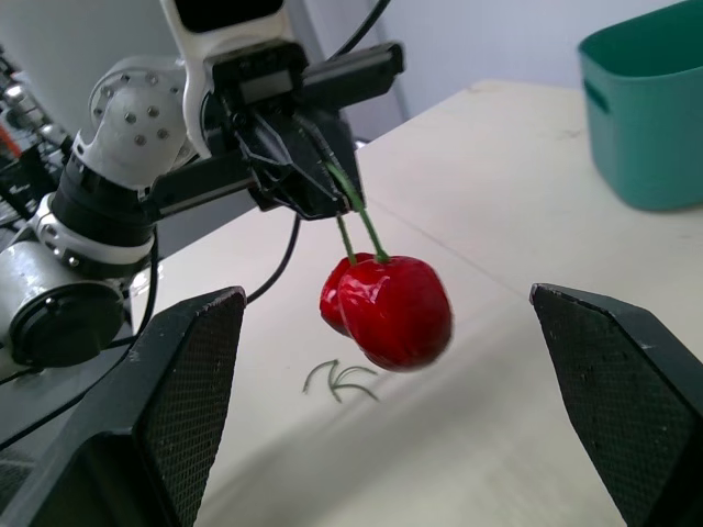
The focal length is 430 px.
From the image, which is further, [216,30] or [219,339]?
[216,30]

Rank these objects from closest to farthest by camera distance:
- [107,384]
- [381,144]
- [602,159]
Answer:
[107,384] < [602,159] < [381,144]

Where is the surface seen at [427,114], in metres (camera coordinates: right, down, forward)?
(0.137, -0.278, 0.800)

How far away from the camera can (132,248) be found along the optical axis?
0.274m

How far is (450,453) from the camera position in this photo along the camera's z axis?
0.992ft

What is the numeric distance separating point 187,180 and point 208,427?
0.451ft

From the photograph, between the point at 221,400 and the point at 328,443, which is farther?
the point at 328,443

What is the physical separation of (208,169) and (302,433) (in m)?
0.249

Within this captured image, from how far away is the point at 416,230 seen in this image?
0.531 meters

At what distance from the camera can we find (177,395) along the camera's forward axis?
65 mm

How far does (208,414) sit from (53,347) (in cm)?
24.9

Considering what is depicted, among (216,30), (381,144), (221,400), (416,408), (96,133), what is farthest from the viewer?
(381,144)

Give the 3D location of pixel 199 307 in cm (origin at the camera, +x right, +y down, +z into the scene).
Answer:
(-2.8, 0.8, 7.8)

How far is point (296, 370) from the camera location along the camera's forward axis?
0.414 m

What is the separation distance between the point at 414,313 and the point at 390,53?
5.08 inches

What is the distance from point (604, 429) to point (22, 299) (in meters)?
0.297

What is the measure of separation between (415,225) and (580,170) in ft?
0.672

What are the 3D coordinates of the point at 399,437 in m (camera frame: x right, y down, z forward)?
(0.034, 0.131, 0.324)

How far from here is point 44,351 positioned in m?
0.262

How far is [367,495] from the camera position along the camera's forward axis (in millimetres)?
298

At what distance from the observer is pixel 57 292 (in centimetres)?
25.3

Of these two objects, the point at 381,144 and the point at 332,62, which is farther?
the point at 381,144

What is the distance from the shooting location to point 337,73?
0.185 metres
